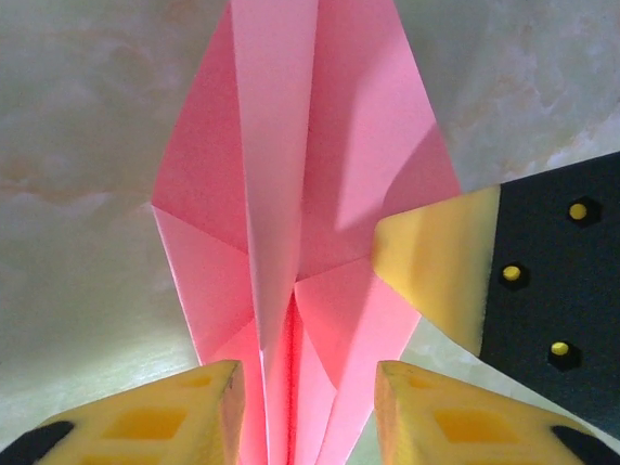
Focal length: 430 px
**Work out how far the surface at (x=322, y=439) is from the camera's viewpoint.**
11.4 centimetres.

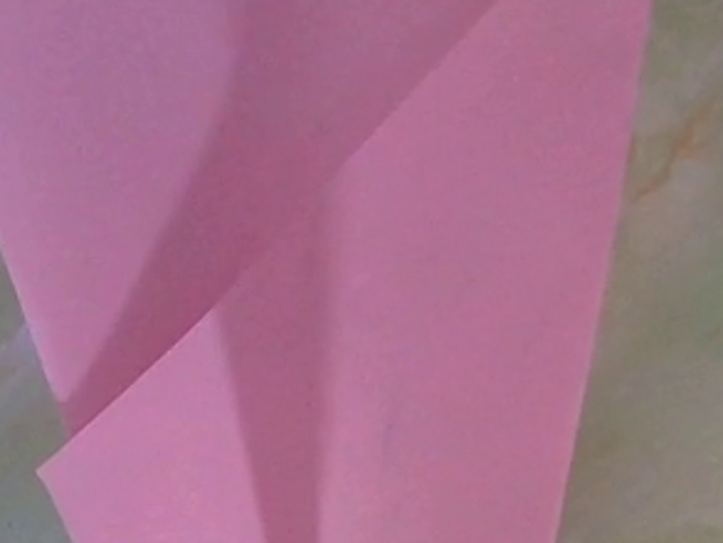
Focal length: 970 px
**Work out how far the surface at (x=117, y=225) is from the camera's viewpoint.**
13.3 centimetres.

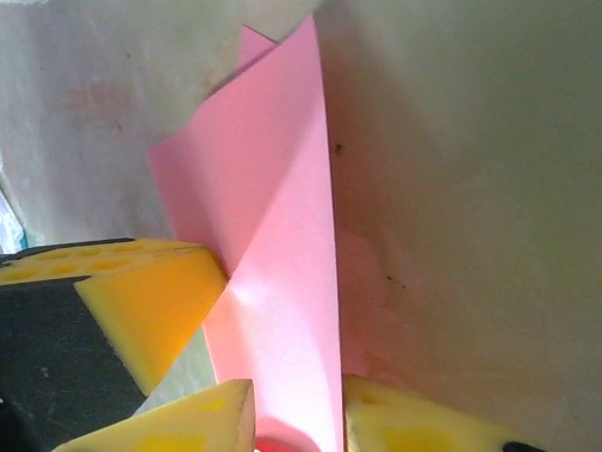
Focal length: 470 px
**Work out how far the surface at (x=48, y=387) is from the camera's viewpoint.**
11.6 centimetres.

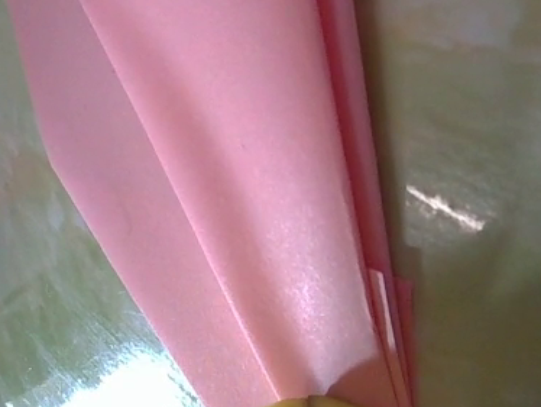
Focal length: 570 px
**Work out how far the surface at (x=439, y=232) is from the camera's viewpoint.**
6.4 centimetres.

